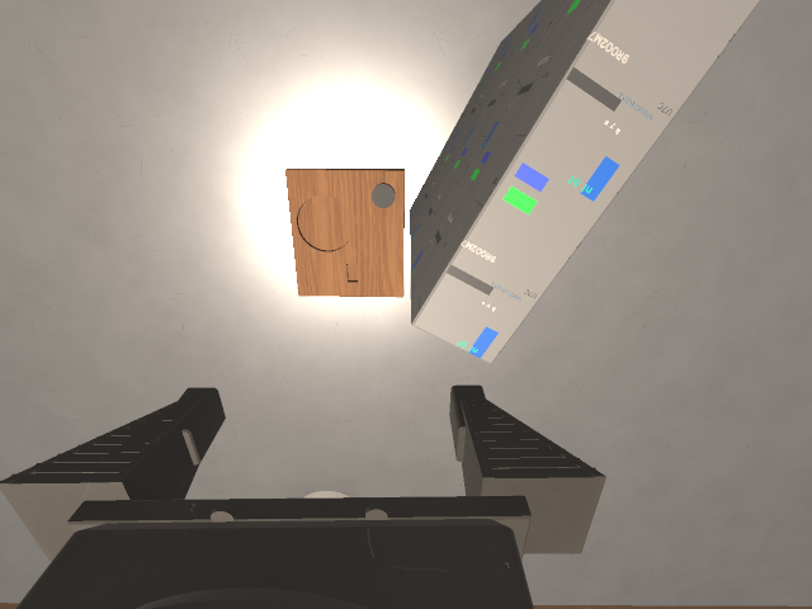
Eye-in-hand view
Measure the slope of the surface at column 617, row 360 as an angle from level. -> 0°
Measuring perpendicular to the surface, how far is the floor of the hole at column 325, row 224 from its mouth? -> 0.005 m
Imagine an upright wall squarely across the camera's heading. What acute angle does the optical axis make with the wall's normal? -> 67°
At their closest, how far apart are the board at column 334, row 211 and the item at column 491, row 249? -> 0.005 m
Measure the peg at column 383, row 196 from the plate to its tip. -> 0.009 m
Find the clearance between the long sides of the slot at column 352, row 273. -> 0.010 m
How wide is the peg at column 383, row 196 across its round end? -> 0.020 m
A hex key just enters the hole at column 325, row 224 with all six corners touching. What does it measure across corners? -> 0.050 m
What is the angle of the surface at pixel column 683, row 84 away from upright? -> 90°
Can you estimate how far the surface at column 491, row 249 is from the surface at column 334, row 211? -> 0.247 m
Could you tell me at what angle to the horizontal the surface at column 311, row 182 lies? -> 0°
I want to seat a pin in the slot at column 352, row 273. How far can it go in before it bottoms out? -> 0.005 m
